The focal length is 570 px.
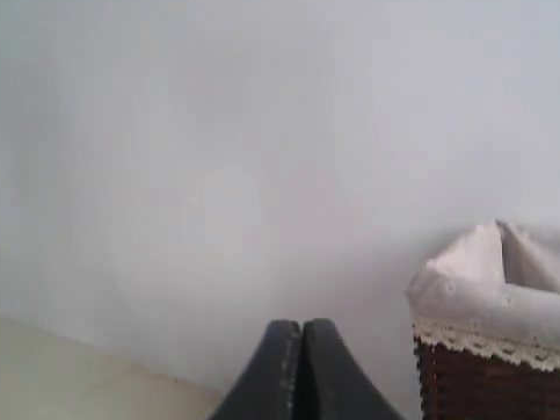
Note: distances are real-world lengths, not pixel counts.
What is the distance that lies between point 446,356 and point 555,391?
9.0 cm

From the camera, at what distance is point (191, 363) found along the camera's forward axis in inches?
41.23

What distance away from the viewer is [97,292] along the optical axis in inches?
43.80

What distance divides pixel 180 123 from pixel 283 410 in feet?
2.852

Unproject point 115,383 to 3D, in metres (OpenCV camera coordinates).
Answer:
(-0.291, 0.307, 1.031)

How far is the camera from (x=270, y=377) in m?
0.092

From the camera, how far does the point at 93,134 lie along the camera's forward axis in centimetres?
100.8

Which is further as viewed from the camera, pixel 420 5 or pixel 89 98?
pixel 89 98

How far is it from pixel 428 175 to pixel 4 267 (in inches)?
36.38

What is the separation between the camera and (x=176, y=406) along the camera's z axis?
38.01 inches

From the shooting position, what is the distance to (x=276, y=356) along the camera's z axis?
0.098 metres

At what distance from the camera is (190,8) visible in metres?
0.862

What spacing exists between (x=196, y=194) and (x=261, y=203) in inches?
4.82

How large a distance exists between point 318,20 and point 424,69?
0.163m

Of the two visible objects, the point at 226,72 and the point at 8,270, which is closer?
the point at 226,72

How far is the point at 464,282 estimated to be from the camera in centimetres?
49.5

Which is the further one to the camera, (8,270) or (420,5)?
(8,270)

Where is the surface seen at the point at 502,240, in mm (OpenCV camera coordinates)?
(271, 37, 691)

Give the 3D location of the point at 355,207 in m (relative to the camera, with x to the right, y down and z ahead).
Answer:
(0.107, -0.004, 0.807)

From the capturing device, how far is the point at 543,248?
0.668m

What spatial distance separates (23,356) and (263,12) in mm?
793
